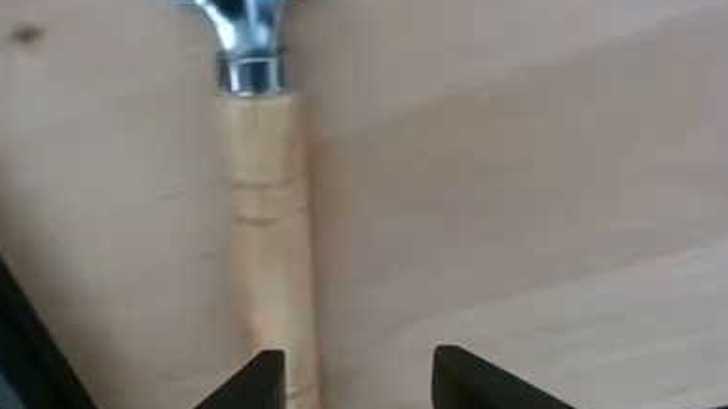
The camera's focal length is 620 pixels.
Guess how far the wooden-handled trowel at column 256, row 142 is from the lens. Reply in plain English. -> 4.8in or so.
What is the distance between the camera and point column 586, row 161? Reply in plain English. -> The camera is 5.0in from point column 586, row 161.
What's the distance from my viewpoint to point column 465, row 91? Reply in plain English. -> It's roughly 4.9in from the lens.
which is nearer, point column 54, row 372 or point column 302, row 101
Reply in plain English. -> Going with point column 302, row 101.
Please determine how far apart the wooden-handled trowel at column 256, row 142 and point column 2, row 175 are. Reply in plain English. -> Around 2.5in.
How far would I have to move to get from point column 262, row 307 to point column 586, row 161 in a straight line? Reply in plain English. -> 2.9in or so.
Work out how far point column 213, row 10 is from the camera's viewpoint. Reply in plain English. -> Looks like 4.6in.
